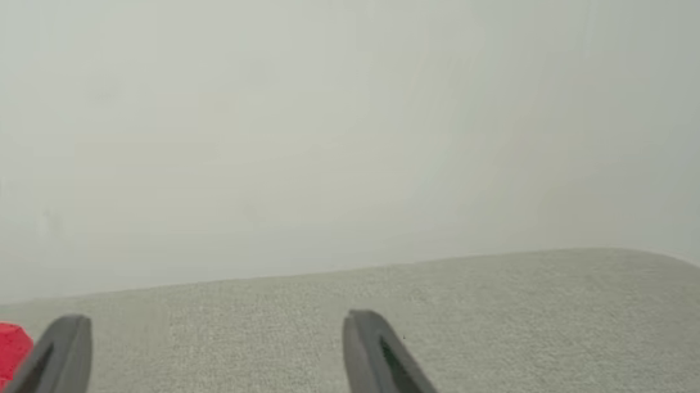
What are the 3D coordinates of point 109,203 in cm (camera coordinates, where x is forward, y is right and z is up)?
(55.1, -21.5, -0.3)

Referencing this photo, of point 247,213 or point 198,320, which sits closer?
point 198,320

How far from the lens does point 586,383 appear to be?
317mm

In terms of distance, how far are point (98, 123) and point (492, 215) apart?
0.367 meters

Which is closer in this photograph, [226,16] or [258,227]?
[226,16]

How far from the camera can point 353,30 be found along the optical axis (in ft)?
1.827

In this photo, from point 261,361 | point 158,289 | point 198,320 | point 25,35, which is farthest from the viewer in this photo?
point 25,35

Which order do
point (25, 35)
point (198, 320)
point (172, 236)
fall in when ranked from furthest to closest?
point (172, 236), point (25, 35), point (198, 320)

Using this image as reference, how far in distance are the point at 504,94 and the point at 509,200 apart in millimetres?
97

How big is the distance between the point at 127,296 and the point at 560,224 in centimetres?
41.9

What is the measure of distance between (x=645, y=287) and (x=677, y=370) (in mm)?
107

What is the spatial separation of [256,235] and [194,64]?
0.519ft

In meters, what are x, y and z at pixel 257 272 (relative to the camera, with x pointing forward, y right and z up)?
(0.596, -0.088, -0.071)

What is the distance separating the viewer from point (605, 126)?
0.623 meters

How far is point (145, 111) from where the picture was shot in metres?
0.537

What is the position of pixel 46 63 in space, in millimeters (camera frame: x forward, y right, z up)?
(511, -248, 111)

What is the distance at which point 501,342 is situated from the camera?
352 millimetres

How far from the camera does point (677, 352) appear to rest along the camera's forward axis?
351mm

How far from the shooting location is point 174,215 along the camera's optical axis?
0.565 m

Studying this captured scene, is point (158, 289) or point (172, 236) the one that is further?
point (172, 236)

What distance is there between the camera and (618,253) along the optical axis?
0.515 meters

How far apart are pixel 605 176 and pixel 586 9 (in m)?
0.148

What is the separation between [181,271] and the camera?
581mm
